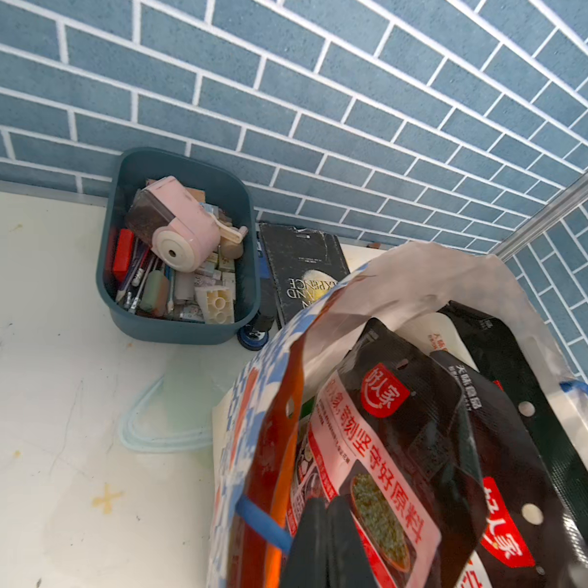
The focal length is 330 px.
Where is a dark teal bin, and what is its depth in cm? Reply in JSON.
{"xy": [145, 162], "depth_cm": 42.2}
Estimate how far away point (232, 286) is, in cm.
43.5
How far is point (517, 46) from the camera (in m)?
0.425
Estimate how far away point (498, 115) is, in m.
0.506
